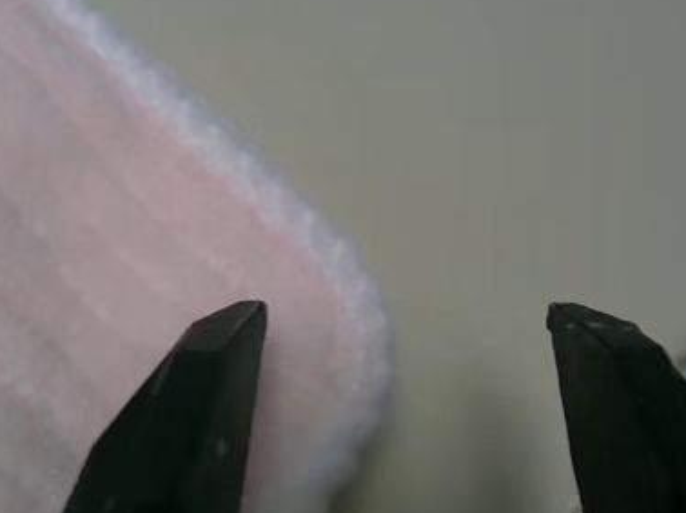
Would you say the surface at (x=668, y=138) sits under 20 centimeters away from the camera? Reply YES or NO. NO.
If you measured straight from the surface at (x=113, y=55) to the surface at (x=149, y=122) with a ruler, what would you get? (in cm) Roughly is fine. My estimate is 2 centimeters.
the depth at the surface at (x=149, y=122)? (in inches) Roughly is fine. 7 inches or so.
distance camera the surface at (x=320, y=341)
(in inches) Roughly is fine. Approximately 7 inches.
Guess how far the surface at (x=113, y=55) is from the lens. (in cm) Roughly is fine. Looks like 18 centimeters.
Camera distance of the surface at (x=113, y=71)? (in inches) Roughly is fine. Around 7 inches.
